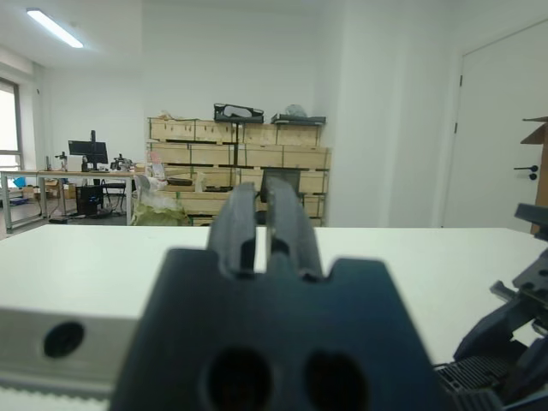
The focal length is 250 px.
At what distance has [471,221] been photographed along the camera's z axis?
7.046 feet

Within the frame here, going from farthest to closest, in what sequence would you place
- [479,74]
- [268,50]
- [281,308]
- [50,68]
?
1. [50,68]
2. [268,50]
3. [479,74]
4. [281,308]

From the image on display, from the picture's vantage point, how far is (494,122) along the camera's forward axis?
1.945m

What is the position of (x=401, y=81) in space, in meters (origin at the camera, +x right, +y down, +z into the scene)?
(1.334, -1.174, 2.364)

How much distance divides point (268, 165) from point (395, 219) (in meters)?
1.390

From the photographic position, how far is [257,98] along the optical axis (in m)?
2.850

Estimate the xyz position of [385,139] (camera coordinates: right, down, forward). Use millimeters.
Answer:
(1236, -652, 2464)

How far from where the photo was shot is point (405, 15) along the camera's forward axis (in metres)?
2.282

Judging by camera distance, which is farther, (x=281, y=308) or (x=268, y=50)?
(x=268, y=50)

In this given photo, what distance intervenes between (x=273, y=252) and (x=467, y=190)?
277.0 centimetres

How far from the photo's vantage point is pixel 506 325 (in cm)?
18.7

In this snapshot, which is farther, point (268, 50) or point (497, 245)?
point (268, 50)

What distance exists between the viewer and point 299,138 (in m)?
2.704

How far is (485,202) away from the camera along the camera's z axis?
200.4 cm

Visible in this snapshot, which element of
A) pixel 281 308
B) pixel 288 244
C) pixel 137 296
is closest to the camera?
pixel 281 308

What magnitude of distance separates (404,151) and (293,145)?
3.529ft

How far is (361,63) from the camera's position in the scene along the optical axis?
2.324 metres

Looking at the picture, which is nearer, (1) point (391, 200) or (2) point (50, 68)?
(1) point (391, 200)

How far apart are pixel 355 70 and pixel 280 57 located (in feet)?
2.979

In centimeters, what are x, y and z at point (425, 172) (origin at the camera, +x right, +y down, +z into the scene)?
(162.1, -33.2, 244.9)

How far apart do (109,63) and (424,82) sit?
4343mm

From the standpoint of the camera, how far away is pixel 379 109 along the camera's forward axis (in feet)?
7.884

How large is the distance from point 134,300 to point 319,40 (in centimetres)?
324.3
